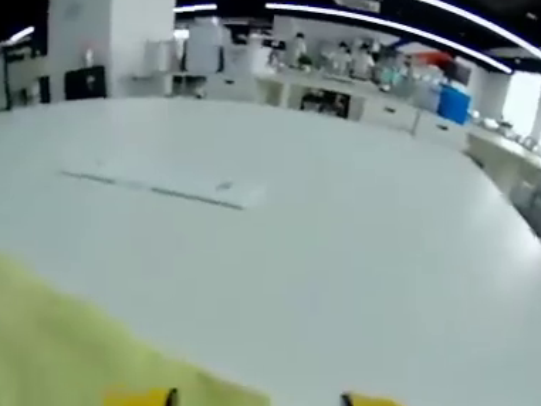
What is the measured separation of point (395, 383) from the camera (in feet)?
0.465

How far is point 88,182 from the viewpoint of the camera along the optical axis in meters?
0.333

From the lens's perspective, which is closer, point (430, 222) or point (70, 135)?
point (430, 222)

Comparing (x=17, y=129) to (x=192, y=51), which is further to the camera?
(x=192, y=51)

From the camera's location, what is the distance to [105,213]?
270mm

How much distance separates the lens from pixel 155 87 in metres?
2.473

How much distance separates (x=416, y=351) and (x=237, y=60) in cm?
213.9

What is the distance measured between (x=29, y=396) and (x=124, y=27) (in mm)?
2608

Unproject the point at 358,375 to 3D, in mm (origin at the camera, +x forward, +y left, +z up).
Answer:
(147, -53, -98)

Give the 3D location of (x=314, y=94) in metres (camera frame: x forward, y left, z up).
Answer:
(4.224, -0.660, 1.635)

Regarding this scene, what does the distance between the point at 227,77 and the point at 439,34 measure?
5.388 metres

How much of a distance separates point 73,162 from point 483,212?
0.658m

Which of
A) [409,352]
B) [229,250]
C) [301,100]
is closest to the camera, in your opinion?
[409,352]

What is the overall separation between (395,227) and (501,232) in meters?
0.219

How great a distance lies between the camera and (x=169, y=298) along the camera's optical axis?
184mm

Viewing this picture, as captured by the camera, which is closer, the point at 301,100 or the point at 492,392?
the point at 492,392

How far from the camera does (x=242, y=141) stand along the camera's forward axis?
1.668 feet

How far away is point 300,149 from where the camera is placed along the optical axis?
0.500 meters

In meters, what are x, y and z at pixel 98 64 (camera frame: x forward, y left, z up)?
(1.904, 1.312, 1.165)

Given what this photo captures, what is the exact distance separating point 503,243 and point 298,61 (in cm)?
452.7

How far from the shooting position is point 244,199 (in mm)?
317

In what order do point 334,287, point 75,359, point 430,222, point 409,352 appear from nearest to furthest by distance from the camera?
point 75,359, point 409,352, point 334,287, point 430,222

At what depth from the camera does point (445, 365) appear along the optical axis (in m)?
0.154
